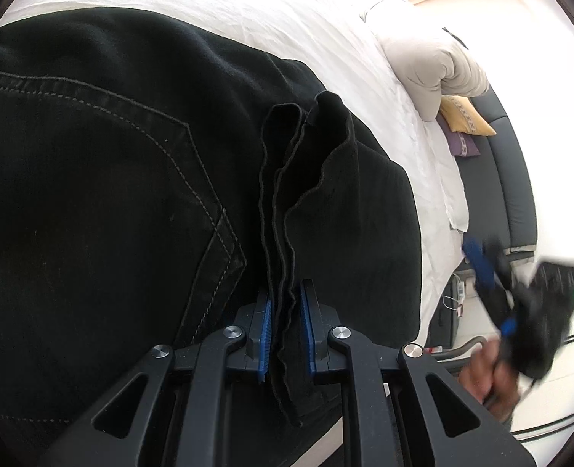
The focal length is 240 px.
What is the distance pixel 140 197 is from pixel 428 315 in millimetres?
594

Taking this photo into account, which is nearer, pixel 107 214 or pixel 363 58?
pixel 107 214

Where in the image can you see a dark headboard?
(510, 164)

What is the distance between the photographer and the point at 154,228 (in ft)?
0.277

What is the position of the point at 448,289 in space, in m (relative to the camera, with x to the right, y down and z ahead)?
(1.078, 0.377, 1.275)

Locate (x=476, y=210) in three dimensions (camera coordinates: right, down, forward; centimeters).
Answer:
(128.9, -15.1, 121.1)

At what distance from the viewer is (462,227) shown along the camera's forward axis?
1.136m

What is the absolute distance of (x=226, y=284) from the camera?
10.9 centimetres

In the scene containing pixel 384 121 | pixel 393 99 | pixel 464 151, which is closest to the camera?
pixel 384 121

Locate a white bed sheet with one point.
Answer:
[277,23]

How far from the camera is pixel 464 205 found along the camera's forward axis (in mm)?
1118

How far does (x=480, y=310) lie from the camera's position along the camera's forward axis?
1323mm

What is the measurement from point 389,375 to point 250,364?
0.149ft

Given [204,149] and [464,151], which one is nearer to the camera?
[204,149]

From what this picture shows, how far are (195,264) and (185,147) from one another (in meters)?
0.053

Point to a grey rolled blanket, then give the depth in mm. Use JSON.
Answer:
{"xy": [425, 69], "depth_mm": 648}

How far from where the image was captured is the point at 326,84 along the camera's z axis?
246 millimetres

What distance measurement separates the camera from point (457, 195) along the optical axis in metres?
1.067

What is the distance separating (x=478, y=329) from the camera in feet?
4.371

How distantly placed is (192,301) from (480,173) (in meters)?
1.811
